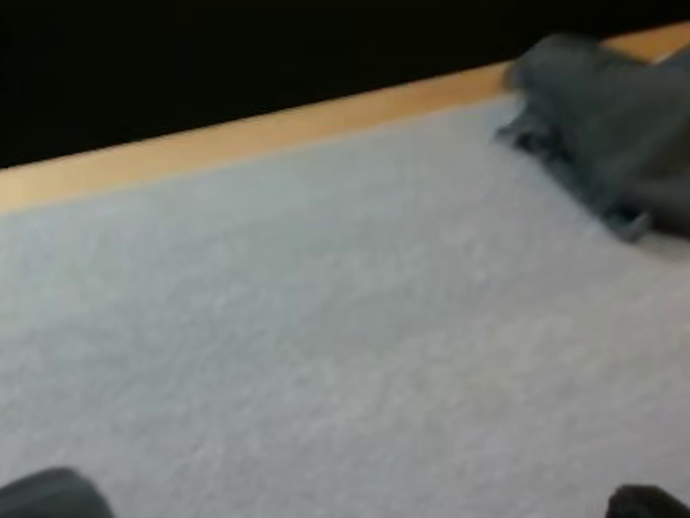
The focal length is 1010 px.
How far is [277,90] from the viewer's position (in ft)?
4.272

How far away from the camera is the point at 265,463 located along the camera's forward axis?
0.570 m

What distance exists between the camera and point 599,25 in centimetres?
141.8

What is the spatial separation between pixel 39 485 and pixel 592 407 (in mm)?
317

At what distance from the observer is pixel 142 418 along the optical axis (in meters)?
0.597

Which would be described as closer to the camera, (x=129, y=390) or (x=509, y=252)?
(x=129, y=390)

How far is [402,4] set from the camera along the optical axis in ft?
4.354

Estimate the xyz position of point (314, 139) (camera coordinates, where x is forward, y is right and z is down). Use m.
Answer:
(0.836, -0.025, -0.098)

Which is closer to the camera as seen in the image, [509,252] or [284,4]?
[509,252]

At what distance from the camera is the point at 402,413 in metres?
0.597

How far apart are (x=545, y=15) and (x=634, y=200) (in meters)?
0.726

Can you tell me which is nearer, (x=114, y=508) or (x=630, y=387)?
(x=114, y=508)

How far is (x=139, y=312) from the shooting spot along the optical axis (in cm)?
67.1

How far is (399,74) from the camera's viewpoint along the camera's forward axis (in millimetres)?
1348

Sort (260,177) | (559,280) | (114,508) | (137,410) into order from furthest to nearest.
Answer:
1. (260,177)
2. (559,280)
3. (137,410)
4. (114,508)

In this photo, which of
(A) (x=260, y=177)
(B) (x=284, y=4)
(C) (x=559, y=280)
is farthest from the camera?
(B) (x=284, y=4)

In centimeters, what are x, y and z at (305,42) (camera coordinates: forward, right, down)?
(131.0, -5.0, -27.4)

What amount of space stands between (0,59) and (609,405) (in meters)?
0.908

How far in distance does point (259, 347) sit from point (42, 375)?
0.137 metres

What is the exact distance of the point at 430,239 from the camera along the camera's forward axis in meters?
0.727

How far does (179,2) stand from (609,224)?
711mm

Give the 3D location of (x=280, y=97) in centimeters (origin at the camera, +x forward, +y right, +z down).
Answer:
(130.4, -8.2, -20.5)

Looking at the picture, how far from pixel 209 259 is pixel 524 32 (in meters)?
0.802
